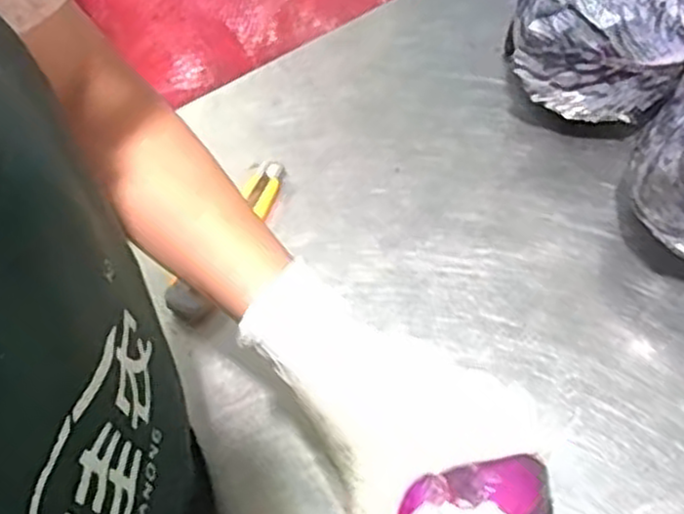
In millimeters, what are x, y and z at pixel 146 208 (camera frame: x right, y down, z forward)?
(-99, -25, 389)

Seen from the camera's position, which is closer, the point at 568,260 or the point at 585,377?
the point at 585,377

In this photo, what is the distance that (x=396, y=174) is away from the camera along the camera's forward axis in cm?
65.6

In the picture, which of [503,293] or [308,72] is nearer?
[503,293]

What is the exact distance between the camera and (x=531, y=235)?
612mm

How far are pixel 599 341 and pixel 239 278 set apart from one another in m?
0.301

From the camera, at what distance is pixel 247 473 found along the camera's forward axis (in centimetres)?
51.3

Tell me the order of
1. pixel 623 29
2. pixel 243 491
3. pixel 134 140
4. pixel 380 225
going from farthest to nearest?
pixel 380 225 → pixel 623 29 → pixel 243 491 → pixel 134 140

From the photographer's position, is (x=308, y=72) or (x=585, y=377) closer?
(x=585, y=377)

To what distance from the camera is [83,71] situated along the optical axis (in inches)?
14.97

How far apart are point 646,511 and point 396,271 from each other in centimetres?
24.3

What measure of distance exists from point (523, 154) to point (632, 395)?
229 mm

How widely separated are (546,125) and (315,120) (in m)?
0.210

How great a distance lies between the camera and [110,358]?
299 millimetres

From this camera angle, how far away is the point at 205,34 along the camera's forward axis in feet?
2.888

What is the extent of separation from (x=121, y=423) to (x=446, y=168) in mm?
415

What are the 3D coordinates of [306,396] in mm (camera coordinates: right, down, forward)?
(-17, 68, 379)

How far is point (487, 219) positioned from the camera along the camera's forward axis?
2.048 feet

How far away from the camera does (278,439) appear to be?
0.525m

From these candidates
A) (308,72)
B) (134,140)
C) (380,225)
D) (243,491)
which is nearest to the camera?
(134,140)

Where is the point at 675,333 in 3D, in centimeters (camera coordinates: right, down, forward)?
(24.8, 5.6, 55.9)

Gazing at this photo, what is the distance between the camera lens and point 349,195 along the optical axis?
644 millimetres

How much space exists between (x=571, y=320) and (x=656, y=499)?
0.137m
